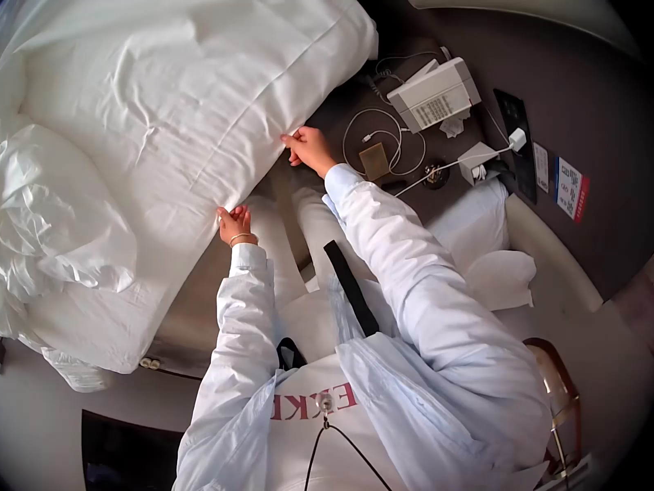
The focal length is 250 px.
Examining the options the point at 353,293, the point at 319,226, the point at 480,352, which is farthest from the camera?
the point at 319,226

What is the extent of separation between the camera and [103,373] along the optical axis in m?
1.160

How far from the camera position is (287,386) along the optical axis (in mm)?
261

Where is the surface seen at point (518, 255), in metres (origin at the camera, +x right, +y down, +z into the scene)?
(0.965, 0.054, 0.986)

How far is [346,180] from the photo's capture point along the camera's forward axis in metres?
0.384

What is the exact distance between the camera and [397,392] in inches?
7.38

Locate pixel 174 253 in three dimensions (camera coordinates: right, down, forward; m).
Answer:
(-0.383, 0.021, 0.549)

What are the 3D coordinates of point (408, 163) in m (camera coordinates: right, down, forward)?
(0.222, -0.217, 0.624)

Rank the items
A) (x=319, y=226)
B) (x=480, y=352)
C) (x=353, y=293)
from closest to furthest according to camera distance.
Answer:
(x=480, y=352), (x=353, y=293), (x=319, y=226)

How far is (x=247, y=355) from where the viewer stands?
0.327 m

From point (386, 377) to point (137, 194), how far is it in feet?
1.816

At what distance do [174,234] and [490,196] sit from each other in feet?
3.271

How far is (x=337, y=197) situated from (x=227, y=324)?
266mm

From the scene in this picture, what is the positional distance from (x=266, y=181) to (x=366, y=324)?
2.032 feet

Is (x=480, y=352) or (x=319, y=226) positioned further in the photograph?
(x=319, y=226)

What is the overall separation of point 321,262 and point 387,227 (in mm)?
276

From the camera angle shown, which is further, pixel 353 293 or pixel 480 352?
pixel 353 293

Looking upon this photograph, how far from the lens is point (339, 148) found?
56.1cm

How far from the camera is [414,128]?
1.711 ft

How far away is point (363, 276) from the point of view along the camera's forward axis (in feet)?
1.627

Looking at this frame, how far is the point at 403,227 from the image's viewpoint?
1.064 ft

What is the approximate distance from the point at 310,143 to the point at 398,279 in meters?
0.278
